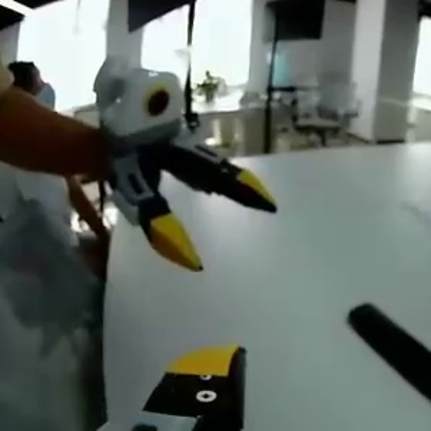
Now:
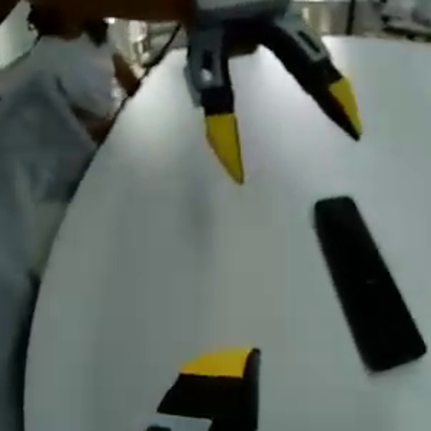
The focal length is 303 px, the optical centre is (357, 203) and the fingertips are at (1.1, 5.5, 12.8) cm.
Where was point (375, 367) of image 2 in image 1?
out of view
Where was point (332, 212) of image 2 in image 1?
[361, 314]
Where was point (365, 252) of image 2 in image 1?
[396, 332]
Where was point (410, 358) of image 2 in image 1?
out of view
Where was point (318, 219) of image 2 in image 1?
[353, 322]
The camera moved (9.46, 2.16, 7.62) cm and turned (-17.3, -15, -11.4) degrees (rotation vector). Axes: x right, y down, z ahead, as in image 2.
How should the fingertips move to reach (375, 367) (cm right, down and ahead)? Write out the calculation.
Same point in image 1: out of view, so can't triangulate
Depth ~ 16.7 cm
Right of the camera ~ 1.1 cm
Down from the camera ~ 10.0 cm
From the fingertips = (right, down, depth) - fingertips = (1.1, 10.0, 16.7) - (1.1, 5.5, 12.8) = (0.0, 4.5, 3.9) cm
Between the fingers? no
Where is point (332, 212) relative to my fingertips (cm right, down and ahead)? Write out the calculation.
Same point in image 1: (361, 314)
Lens distortion: small
Without the rotation = (361, 314) rotated by (17.3, 15, 11.4) degrees = (427, 226)
Parallax in x = 427 - 332 = 95 px
Pixels from centre = 427 - 357 = 70 px
Depth = (focal length * move right - pixels from centre * move ahead) / parallax = (303 * 9.46 - 70 * 7.62) / 95 = (2866.38 - 533.4) / 95 = 2332.98 / 95 = 24.6 cm
Right of the camera = (x - centre x) * depth / focal length = (332 - 357) * 24.6 / 303 = -2.0 cm
Down from the camera = (y - centre y) * depth / focal length = (212 - 203) * 24.6 / 303 = 0.7 cm
From the fingertips = (right, down, depth) - fingertips = (-2.0, 0.7, 24.6) - (1.1, 5.5, 12.8) = (-3.1, -4.8, 11.8) cm
Between the fingers? no
